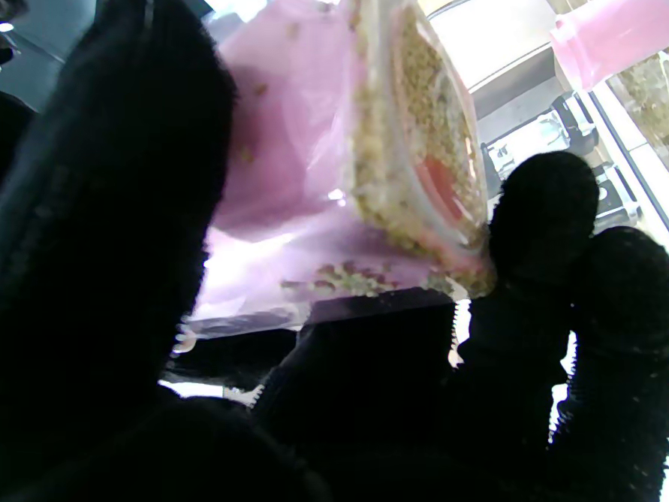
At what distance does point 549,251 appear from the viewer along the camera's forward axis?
0.085m

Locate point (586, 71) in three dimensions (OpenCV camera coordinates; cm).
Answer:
(19.9, -14.2, 31.1)

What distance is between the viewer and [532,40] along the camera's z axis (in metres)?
0.730

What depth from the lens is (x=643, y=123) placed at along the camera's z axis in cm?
48.6

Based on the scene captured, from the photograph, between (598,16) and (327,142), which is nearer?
(327,142)

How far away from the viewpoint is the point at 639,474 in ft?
0.266

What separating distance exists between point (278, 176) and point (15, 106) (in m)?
0.146

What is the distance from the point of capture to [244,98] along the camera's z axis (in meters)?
0.079

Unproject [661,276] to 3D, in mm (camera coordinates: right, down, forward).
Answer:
(67, 5, 80)

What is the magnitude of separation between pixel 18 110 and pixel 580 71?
0.365 metres

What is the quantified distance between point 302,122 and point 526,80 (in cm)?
82.0

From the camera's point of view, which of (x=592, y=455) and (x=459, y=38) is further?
(x=459, y=38)

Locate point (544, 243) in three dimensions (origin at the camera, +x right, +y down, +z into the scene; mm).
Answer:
(45, -2, 85)

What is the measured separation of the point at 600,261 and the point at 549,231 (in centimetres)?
1.2

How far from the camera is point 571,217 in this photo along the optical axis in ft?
0.272

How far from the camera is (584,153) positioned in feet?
2.143

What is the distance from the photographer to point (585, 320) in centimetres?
8.8

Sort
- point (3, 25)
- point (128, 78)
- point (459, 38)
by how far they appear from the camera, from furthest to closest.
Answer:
point (459, 38) > point (3, 25) > point (128, 78)

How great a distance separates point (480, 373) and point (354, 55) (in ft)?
0.240

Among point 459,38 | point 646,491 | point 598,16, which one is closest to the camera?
point 646,491

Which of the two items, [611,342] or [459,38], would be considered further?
[459,38]

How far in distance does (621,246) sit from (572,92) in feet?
2.510

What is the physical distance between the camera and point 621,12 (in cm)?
28.6
